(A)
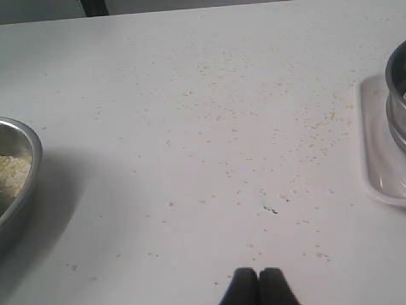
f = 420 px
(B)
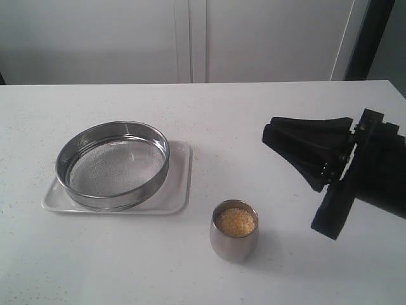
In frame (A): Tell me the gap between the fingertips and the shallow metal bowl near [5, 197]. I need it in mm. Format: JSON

{"result_mm": 321}

